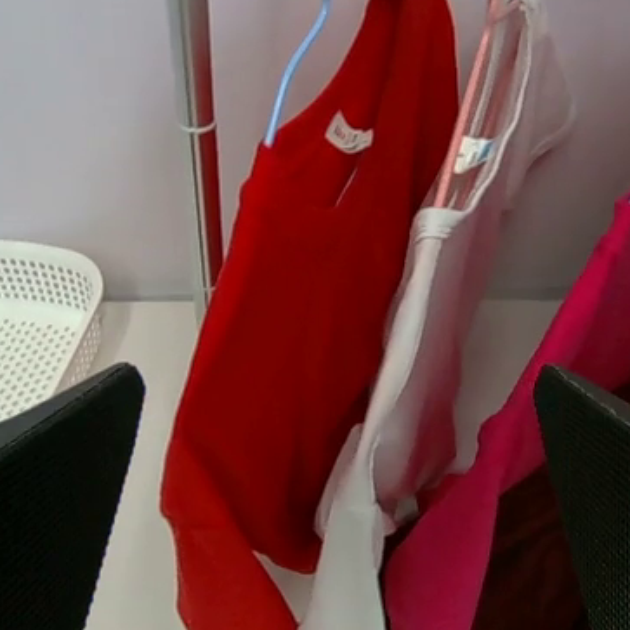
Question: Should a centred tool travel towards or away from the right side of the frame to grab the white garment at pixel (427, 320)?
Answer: towards

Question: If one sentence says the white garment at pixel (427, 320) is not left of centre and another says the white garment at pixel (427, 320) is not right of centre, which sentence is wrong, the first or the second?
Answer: the second

